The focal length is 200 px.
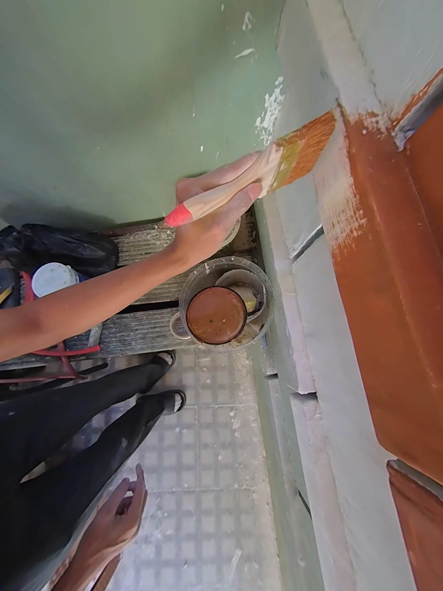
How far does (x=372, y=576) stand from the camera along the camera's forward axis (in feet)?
0.985

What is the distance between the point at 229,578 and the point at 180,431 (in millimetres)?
644

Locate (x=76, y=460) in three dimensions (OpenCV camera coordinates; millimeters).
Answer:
(-407, 464, 559)

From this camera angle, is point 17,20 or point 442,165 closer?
point 442,165

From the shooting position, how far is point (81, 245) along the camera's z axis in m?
0.600

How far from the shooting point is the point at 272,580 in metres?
0.905

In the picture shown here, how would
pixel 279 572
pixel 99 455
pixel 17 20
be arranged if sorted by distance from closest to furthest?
1. pixel 17 20
2. pixel 99 455
3. pixel 279 572

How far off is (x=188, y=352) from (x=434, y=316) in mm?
1112

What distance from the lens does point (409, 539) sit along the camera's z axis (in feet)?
0.565

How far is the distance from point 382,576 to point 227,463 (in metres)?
0.932

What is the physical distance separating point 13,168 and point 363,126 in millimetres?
721

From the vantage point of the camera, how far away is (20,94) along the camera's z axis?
1.200ft

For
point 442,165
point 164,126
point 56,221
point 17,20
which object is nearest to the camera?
point 442,165

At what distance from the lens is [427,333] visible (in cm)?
15.1

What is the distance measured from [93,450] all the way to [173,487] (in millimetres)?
678

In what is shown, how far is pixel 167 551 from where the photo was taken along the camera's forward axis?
94.4 cm

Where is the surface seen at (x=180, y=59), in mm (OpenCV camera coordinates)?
(-66, -385, 324)

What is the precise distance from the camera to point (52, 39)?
0.983 ft

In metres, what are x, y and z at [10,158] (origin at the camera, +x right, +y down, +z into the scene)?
(-0.495, -0.320, 0.466)

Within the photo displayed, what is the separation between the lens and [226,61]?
330mm

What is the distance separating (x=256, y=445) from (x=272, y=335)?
0.743 meters

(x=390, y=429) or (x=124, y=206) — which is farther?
(x=124, y=206)
